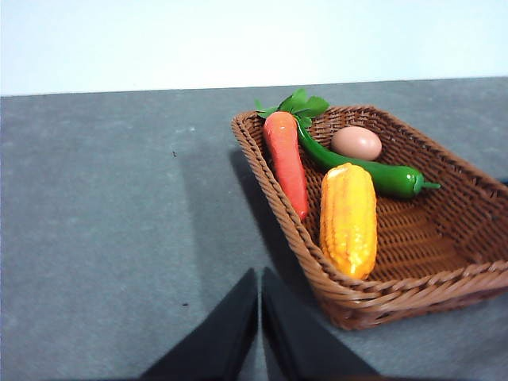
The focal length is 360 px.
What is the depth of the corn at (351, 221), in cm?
27.2
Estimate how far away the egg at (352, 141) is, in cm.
41.0
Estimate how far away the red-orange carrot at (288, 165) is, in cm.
37.3
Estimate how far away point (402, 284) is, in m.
0.198
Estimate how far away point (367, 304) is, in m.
0.191
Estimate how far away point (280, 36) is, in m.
0.704
